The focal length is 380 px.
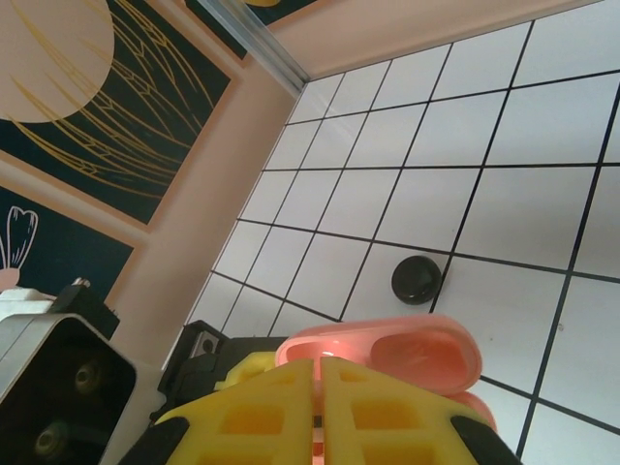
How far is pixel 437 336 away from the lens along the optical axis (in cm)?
10.0

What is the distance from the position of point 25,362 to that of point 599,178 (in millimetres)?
390

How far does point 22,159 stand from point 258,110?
0.399m

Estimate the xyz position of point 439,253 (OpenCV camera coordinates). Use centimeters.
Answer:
(12.9, 1.7, 38.1)

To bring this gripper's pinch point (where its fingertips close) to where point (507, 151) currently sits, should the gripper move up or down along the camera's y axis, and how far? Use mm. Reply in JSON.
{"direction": "up", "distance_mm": 120}

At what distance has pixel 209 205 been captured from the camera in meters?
0.709

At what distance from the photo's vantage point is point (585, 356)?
26.8 cm

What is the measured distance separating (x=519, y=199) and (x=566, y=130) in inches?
3.07

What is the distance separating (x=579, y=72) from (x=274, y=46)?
527 millimetres

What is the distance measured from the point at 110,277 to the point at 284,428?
2.099 ft

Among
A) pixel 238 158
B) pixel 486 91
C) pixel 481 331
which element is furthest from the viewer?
pixel 238 158

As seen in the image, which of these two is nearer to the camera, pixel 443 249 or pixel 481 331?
pixel 481 331

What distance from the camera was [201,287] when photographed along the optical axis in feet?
2.207

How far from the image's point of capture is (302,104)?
2.337 ft

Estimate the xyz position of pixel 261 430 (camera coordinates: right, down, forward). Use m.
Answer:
(-0.009, 0.037, 0.073)

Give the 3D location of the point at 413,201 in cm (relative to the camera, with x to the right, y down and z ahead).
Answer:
(11.7, -4.0, 43.4)

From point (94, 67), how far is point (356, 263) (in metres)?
0.486

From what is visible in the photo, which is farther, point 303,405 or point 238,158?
point 238,158

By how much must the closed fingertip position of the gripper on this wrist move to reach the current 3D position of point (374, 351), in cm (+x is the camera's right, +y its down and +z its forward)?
(1.6, -0.2, 1.5)

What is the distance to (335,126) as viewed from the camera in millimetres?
605

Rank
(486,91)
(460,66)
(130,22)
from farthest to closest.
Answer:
(130,22)
(460,66)
(486,91)

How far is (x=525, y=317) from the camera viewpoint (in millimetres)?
304

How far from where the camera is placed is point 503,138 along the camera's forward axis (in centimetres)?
39.3

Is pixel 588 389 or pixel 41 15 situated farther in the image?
pixel 41 15

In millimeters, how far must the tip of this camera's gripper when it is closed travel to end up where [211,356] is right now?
70

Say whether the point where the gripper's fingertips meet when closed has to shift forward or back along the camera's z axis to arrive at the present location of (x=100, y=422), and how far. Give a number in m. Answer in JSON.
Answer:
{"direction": "forward", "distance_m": 0.023}

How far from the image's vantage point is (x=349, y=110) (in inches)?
23.65
